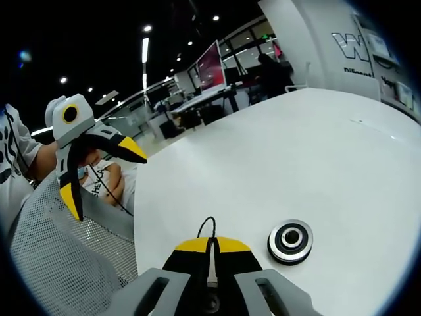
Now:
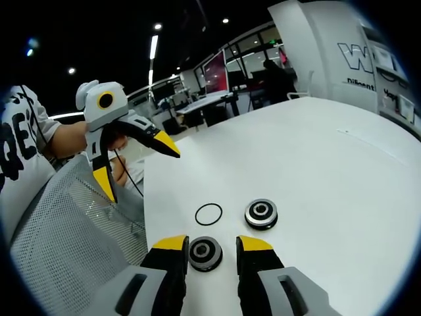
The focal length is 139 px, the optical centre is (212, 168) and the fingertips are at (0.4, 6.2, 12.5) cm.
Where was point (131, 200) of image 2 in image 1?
[115, 217]
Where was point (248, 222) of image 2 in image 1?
[273, 256]
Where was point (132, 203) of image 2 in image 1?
[118, 221]
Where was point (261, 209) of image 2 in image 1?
[292, 236]
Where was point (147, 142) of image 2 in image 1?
[114, 152]
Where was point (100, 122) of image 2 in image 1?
[68, 138]
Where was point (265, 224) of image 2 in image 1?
[297, 259]
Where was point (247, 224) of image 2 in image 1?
[269, 255]
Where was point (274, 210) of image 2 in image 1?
[310, 238]
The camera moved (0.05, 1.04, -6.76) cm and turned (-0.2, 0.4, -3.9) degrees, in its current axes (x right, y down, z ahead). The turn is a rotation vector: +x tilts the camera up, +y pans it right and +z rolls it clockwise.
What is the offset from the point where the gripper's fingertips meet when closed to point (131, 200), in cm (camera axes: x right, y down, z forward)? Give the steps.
Match in image 1: (115, 217)
Lens distortion: too large to triangulate
Depth by eye: about 26.7 cm
Right of the camera: about -18.0 cm
Down from the camera: about 7.2 cm
Offset = (right, down, depth) - fingertips = (-18.0, 7.2, 26.7) - (0.4, 6.2, 12.5) = (-18.4, 1.0, 14.2) cm
Between the fingers? no
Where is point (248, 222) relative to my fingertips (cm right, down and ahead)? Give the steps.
Match in image 1: (273, 256)
Lens distortion: too large to triangulate
Depth by eye: about 16.1 cm
Right of the camera: about 4.6 cm
Down from the camera: about 6.9 cm
Offset = (right, down, depth) - fingertips = (4.6, 6.9, 16.1) - (0.4, 6.2, 12.5) = (4.2, 0.7, 3.6) cm
Between the fingers? no
